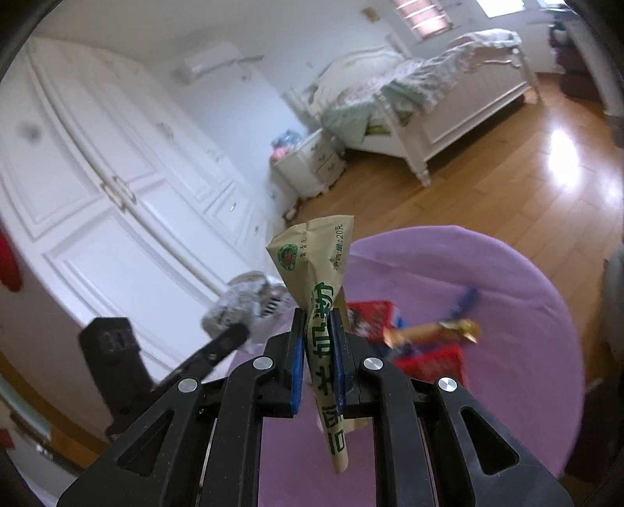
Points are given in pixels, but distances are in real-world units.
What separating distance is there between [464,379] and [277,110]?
3.38 m

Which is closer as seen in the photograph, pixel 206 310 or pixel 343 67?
pixel 206 310

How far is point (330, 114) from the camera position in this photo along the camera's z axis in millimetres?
2708

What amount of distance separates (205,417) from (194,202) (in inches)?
48.32

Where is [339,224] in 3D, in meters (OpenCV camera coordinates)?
(0.013, -0.018, 0.120)

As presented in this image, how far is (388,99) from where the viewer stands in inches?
48.27

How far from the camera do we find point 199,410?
60 millimetres

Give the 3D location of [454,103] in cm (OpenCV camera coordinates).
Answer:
(97.9, -108.8, 120.3)

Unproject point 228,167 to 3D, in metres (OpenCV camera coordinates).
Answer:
(-0.780, -0.864, 2.020)

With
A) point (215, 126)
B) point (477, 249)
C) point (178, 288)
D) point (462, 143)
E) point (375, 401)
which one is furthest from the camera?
point (215, 126)

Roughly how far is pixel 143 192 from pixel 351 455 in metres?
1.01

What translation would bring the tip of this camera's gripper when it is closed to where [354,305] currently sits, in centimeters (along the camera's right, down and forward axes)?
(5.8, 2.6, 20.5)

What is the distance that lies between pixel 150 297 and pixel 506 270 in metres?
0.78

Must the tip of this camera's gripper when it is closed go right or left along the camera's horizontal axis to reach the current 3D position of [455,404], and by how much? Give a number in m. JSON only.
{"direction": "right", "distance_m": 0.043}

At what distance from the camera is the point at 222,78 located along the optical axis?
7.363 feet

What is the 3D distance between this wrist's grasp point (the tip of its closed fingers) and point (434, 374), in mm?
156

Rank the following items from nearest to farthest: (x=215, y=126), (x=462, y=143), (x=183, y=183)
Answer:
(x=183, y=183) < (x=462, y=143) < (x=215, y=126)

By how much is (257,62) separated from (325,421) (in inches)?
149.89

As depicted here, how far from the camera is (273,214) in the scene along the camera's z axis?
7.869ft

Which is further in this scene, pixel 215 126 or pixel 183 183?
pixel 215 126

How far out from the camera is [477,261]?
0.924 ft

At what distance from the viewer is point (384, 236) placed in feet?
1.53

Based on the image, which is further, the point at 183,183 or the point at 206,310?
the point at 183,183

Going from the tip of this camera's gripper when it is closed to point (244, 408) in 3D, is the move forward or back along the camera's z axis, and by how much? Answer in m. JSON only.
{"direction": "back", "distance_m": 0.070}

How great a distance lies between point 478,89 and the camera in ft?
3.76

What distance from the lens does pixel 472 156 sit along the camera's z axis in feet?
4.43

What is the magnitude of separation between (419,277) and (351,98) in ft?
9.92
